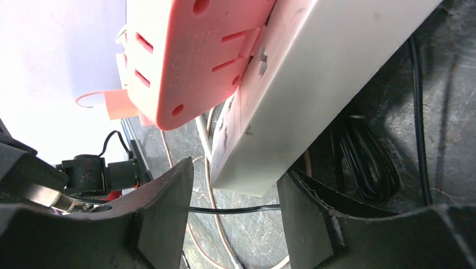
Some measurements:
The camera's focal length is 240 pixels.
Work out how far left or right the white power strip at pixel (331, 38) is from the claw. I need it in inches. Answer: Around 1.1 inches right.
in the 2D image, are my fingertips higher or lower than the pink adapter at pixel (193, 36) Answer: The fingertips are lower in the 2D image.
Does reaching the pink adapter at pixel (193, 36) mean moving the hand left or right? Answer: Easy: left.
